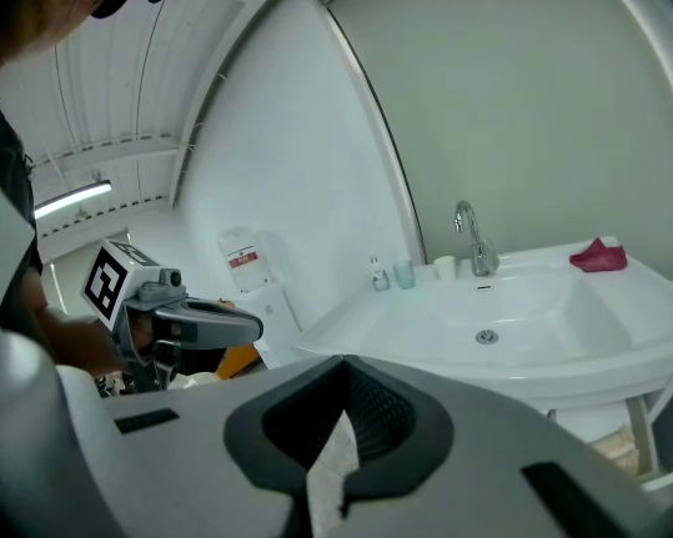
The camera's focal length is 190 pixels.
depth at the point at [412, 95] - 24.4 in
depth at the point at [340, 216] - 35.0 in
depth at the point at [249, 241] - 51.1 in
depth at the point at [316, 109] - 29.5 in
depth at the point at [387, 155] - 29.0 in
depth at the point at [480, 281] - 20.4 in
